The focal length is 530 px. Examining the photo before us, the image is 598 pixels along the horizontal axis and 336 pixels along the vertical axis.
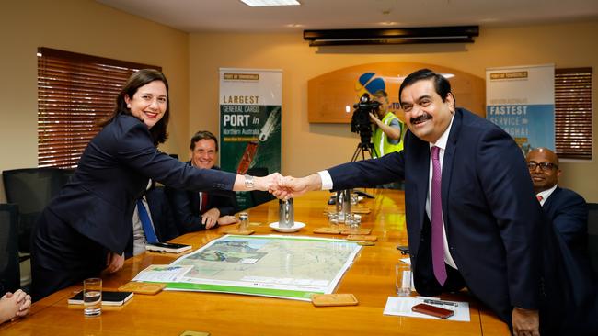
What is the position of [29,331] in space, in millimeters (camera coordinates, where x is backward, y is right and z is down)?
(-1486, -750, 457)

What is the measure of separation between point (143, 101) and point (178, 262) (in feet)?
2.24

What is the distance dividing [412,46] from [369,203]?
3635mm

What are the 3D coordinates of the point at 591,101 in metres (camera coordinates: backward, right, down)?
(-6.70, 3.67, -0.84)

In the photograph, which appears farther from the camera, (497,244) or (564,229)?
(564,229)

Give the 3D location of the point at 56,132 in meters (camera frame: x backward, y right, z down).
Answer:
(-5.21, -2.37, -0.35)

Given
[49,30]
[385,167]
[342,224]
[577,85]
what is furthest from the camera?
[577,85]

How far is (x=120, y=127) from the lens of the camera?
6.89 feet

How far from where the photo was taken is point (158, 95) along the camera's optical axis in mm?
2232

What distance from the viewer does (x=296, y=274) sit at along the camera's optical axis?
2.03m

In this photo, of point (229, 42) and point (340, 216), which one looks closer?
point (340, 216)

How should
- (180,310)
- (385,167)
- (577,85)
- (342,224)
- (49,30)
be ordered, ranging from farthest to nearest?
(577,85) > (49,30) > (342,224) > (385,167) > (180,310)

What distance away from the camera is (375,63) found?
286 inches

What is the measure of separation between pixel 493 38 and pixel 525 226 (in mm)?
5997

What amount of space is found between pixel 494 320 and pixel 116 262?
54.8 inches

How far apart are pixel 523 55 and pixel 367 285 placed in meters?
5.98

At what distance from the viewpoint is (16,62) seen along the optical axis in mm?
4703

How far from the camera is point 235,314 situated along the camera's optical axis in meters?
1.62

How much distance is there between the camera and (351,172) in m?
2.33

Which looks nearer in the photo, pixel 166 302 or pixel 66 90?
pixel 166 302

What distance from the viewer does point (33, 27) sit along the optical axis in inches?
191

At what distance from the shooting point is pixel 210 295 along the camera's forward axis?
181 cm

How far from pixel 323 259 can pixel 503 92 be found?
17.1 feet
